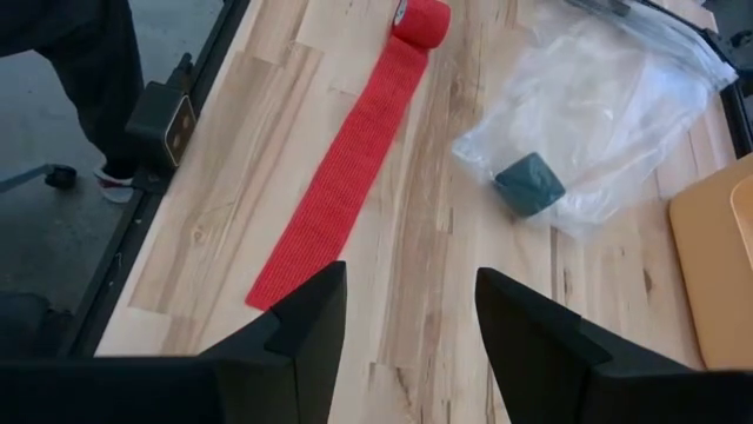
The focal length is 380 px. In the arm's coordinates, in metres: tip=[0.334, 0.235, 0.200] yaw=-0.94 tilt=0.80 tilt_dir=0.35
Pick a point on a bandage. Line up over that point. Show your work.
Bandage: at (347, 165)
Spot straight below the gripper: (319, 339)
Gap right in the image: about 0.015 m
Gap up in the image: about 0.153 m
Image right, in the arm's axes = (cos(yaw), sin(yaw)) = (cos(-0.94), sin(-0.94)) = (0.590, -0.808)
Image up, in the arm's axes = (-sin(yaw), cos(yaw)) = (0.808, 0.590)
Move = gap right * image right + gap up * image up = 0.015 * (0.590, -0.808) + 0.153 * (0.808, 0.590) = (0.132, 0.078) m
New position = tip + move = (0.334, 0.235) + (0.132, 0.078) = (0.466, 0.313) m
Length of the move = sqrt(0.132^2 + 0.078^2) = 0.153 m
Lined up already (within 0.02 m)? 0.153 >= 0.02, so no
